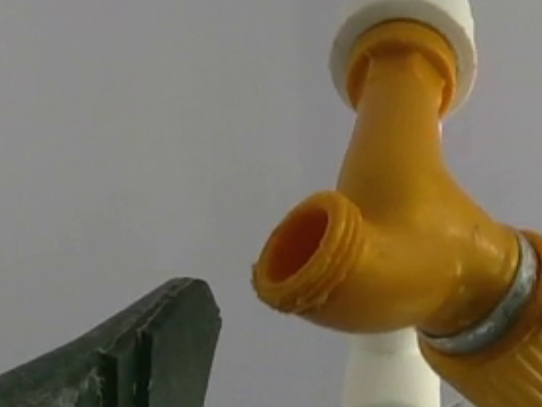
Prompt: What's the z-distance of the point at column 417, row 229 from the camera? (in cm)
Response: 13.5 centimeters

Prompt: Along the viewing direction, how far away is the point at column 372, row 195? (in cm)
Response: 14.0 centimeters

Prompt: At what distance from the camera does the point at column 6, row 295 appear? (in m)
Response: 0.735 meters

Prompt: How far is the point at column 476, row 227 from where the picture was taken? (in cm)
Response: 14.4 centimeters

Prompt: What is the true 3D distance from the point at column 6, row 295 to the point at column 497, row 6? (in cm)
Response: 49.4 centimeters

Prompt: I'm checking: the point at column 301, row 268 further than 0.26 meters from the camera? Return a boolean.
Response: false

